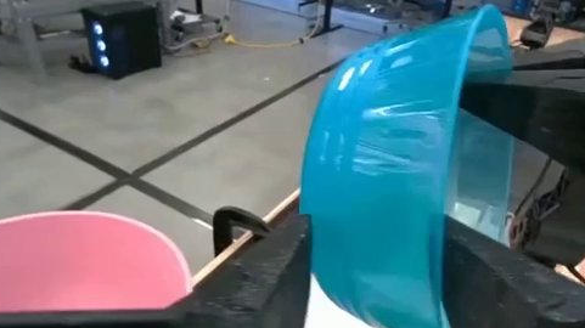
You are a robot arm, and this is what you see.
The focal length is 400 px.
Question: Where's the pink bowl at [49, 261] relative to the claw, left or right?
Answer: left

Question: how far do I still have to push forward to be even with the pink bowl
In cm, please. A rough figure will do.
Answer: 12 cm from the fingertips.

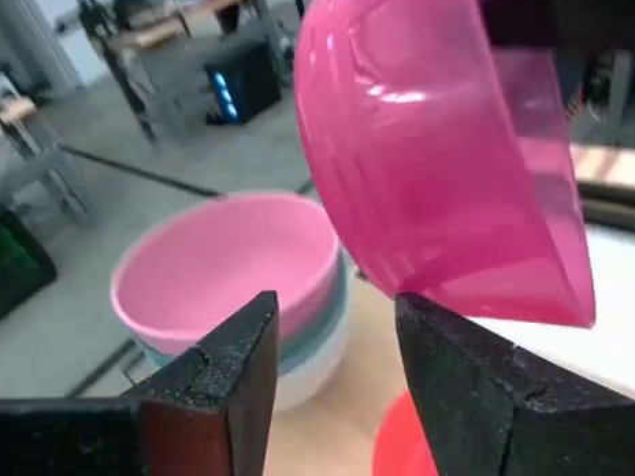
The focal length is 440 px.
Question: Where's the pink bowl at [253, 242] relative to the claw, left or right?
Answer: left

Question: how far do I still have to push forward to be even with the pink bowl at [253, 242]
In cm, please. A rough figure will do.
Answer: 24 cm from the fingertips.

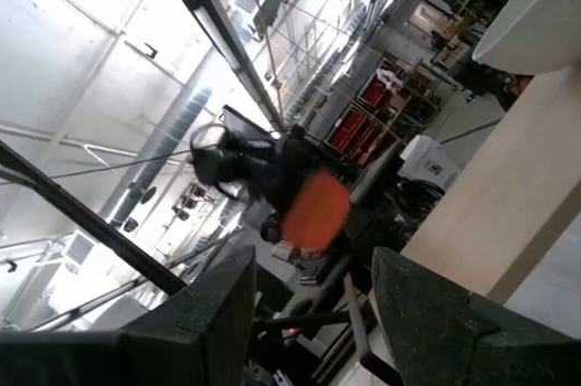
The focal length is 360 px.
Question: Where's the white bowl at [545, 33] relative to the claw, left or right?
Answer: right

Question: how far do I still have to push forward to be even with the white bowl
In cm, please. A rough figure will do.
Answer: 20 cm from the fingertips.

